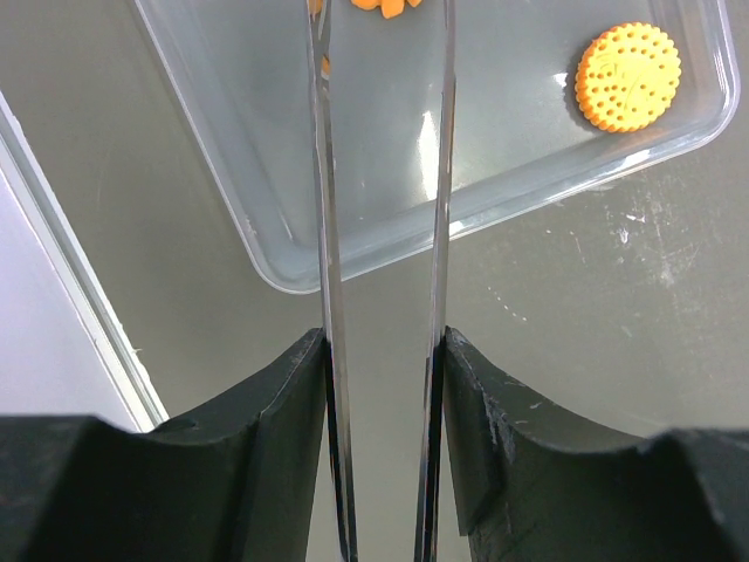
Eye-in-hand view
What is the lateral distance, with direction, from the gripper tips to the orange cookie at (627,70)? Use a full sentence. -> The lateral shift required before the jaws line up with the orange cookie at (627,70) is 113 millimetres to the right.
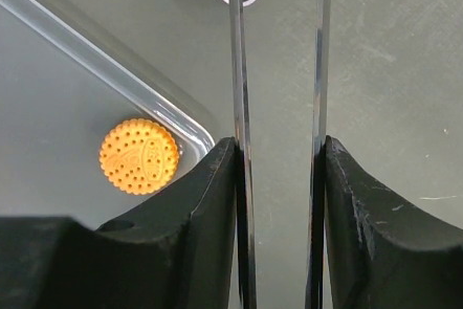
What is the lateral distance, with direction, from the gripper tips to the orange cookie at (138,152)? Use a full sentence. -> The lateral shift required before the jaws line up with the orange cookie at (138,152) is 88 millimetres to the left.
